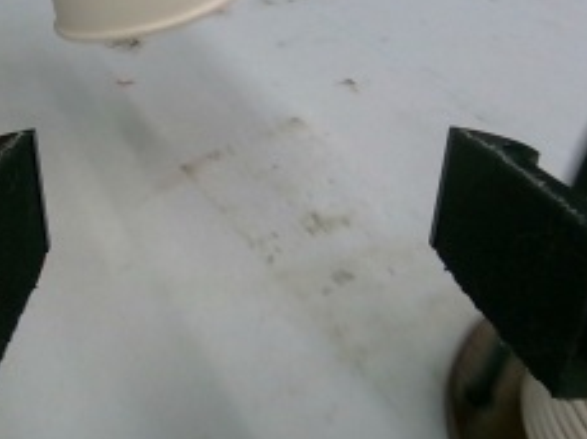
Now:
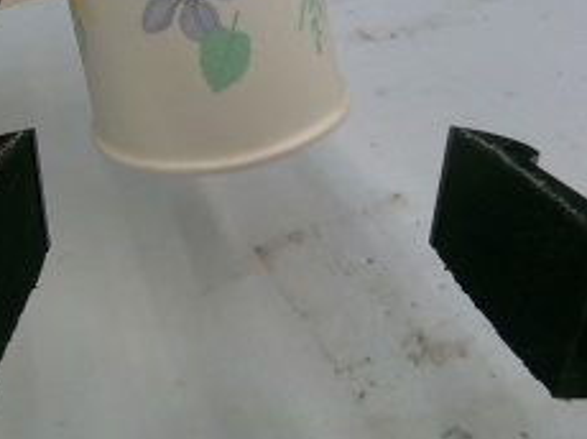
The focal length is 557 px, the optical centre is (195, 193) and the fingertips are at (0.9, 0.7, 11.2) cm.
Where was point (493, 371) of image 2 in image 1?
[369, 232]
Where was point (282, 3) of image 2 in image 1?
out of view
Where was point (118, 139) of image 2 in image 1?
[79, 22]
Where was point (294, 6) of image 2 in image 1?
out of view
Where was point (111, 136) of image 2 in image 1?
[72, 23]
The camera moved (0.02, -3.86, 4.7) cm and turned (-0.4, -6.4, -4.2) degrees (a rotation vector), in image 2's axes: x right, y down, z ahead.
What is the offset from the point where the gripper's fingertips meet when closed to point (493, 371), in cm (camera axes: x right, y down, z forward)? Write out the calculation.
Match in image 1: (369, 232)
Lens distortion: small
With the camera's turn undone = (369, 232) rotated by (0.4, 6.4, 4.2) degrees = (436, 245)
Parallax in y = 245 - 371 = -126 px
Pixels from centre = 245 - 193 = 52 px
Depth = (focal length * move down - pixels from centre * move ahead) / parallax = (557 * (-3.86) - 52 * 4.7) / (-126) = (-2150.02 - 244.4) / (-126) = -2394.42 / (-126) = 19.0 cm
Right of the camera = (x - centre x) * depth / focal length = (493 - 195) * 19.0 / 557 = 10.2 cm
Down from the camera = (y - centre y) * depth / focal length = (371 - 193) * 19.0 / 557 = 6.1 cm
From the fingertips = (right, down, depth) - fingertips = (10.2, 6.1, 19.0) - (0.9, 0.7, 11.2) = (9.3, 5.4, 7.8) cm
Is that point where the fingertips would close? no
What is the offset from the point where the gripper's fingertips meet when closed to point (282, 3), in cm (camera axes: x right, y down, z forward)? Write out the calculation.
Match in image 1: out of view, so can't triangulate
Depth by eye ~ 12.1 cm
Right of the camera = (x - centre x) * depth / focal length = (282 - 195) * 12.1 / 557 = 1.9 cm
Down from the camera = (y - centre y) * depth / focal length = (3 - 193) * 12.1 / 557 = -4.1 cm
From the fingertips = (right, down, depth) - fingertips = (1.9, -4.1, 12.1) - (0.9, 0.7, 11.2) = (1.0, -4.8, 0.9) cm
Is that point where the fingertips would close? no
